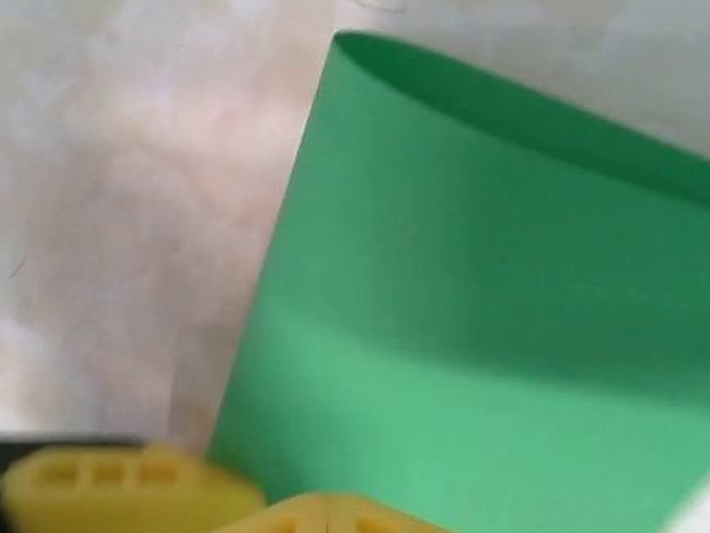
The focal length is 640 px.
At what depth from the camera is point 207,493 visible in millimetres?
149

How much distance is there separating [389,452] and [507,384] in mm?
32

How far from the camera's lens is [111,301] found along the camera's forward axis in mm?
177

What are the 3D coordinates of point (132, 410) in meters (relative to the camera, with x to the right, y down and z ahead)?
(-0.065, 0.042, 0.181)

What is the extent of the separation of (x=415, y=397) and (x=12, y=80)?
146 mm

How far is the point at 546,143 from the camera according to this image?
0.11m

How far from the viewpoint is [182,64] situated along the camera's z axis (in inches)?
5.83

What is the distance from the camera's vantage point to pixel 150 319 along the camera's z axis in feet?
0.56

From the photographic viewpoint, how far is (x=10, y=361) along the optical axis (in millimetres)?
208

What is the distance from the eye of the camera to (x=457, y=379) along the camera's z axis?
124 millimetres

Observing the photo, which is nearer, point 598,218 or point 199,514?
point 598,218

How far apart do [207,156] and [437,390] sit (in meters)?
0.07

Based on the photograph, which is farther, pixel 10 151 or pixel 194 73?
pixel 10 151

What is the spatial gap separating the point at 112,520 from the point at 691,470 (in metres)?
0.11

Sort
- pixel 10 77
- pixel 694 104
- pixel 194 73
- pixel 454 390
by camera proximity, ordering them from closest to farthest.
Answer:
pixel 694 104 < pixel 454 390 < pixel 194 73 < pixel 10 77

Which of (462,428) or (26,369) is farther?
(26,369)

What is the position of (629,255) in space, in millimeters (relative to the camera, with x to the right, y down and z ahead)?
(44, -2, 104)

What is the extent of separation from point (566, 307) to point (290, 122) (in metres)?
0.07

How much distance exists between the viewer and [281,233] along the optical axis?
0.456ft

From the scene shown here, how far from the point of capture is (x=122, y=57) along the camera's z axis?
0.16 meters

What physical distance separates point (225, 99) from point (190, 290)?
48mm

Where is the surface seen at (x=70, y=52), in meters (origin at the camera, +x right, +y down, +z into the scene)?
(-0.075, -0.056, 0.166)

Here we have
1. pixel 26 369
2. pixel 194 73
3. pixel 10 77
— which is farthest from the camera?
pixel 26 369
